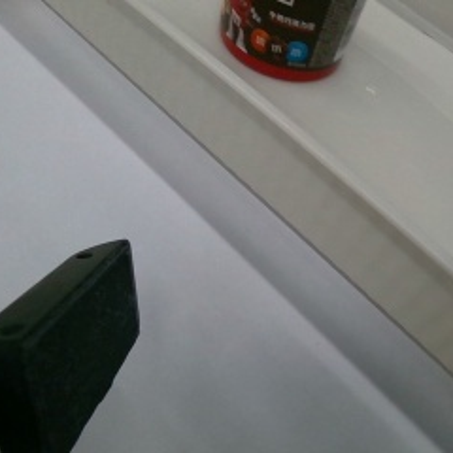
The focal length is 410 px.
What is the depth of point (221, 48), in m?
0.201
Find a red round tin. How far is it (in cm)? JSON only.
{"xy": [284, 34], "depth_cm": 17.7}
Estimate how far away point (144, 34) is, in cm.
14.5
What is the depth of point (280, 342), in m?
0.130
